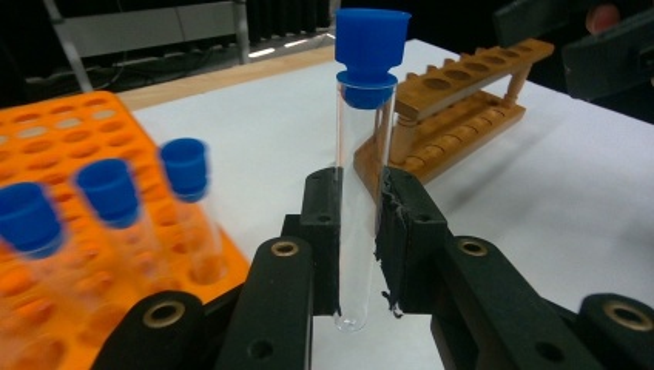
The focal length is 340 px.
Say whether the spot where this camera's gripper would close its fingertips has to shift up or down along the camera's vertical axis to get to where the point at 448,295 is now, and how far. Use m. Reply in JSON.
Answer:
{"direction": "down", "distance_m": 0.021}

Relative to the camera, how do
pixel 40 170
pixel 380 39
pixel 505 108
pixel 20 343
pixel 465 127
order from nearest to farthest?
pixel 380 39, pixel 20 343, pixel 40 170, pixel 465 127, pixel 505 108

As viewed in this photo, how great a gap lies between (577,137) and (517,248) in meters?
0.21

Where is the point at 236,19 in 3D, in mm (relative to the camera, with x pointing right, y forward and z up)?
(-447, 1648, 823)

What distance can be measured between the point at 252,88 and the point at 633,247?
39.7 cm

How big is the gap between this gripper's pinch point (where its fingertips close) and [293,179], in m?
0.18

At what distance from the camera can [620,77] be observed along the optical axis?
12.9 centimetres

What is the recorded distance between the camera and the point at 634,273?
23.3 cm

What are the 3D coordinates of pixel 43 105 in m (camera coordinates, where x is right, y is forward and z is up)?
(-0.221, 0.259, 0.062)

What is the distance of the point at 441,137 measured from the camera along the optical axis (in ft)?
1.06

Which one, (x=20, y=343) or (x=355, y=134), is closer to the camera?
(x=355, y=134)

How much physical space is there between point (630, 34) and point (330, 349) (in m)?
0.19

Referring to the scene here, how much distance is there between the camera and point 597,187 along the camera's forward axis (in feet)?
1.00

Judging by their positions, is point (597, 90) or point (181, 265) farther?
point (181, 265)

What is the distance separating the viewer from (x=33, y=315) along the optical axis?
137 mm

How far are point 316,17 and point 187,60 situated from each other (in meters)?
1.01

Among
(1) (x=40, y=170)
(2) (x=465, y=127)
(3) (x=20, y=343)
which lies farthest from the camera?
(2) (x=465, y=127)

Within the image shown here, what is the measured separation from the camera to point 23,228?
9.1 centimetres

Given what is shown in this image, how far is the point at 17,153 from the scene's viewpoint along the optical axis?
0.700 feet

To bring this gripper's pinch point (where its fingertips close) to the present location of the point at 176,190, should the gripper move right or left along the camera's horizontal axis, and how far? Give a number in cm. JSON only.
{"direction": "left", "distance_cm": 6.3}

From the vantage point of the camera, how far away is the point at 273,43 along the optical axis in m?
2.31

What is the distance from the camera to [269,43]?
2.31m

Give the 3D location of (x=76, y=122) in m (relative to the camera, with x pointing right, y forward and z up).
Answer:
(-0.190, 0.252, 0.048)

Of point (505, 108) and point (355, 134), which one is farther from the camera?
point (505, 108)

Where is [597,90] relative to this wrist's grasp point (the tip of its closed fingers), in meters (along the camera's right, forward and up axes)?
(0.098, 0.021, 0.040)

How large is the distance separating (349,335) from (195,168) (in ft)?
0.42

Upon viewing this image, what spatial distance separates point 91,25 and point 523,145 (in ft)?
5.37
